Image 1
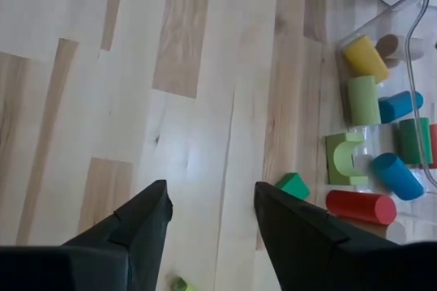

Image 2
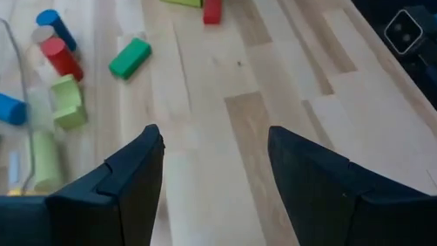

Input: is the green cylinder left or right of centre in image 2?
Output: left
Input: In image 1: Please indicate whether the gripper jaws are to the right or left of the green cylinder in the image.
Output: left
